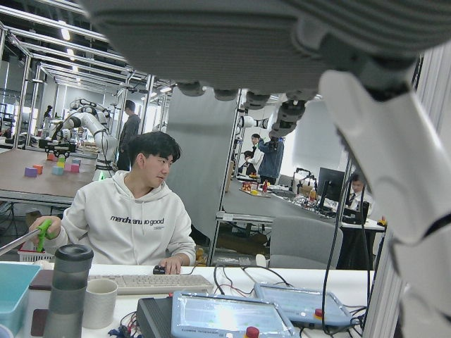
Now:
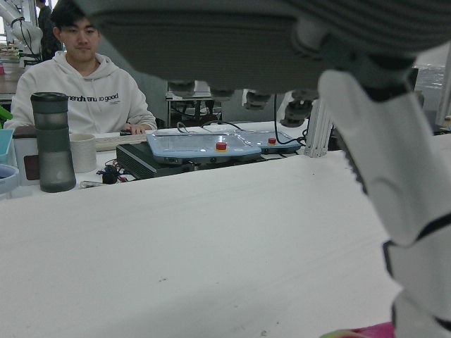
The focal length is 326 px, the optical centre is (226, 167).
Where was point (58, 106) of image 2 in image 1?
[80, 265]
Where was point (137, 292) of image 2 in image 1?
out of view
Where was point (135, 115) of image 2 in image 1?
[175, 242]
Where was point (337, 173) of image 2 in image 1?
out of view
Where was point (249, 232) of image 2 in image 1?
out of view
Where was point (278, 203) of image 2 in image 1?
out of view
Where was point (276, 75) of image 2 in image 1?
on the gripper
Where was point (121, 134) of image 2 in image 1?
[154, 272]
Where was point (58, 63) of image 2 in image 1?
[115, 182]
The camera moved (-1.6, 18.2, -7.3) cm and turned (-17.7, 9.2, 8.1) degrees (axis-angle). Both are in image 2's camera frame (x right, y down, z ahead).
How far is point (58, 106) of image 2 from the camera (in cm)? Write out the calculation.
In image 1: (80, 265)
Lens distortion: small
Corrected for the turn = (80, 265) rotated by (17.7, -9.2, -8.1) degrees = (31, 189)
Parallax in y = 189 − 106 = 83 px
Pixels from centre = 189 − 167 = 22 px
Depth = (focal length × move down − pixels from centre × move ahead) ÷ parallax = (326 × 18.2 − 22 × (-7.3)) ÷ 83 = (5933.2 − (-160.6)) ÷ 83 = 6093.8 ÷ 83 = 73.4 cm
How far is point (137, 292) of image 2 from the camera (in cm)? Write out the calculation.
In image 1: out of view, so can't triangulate
Depth by eye ≈ 38.6 cm
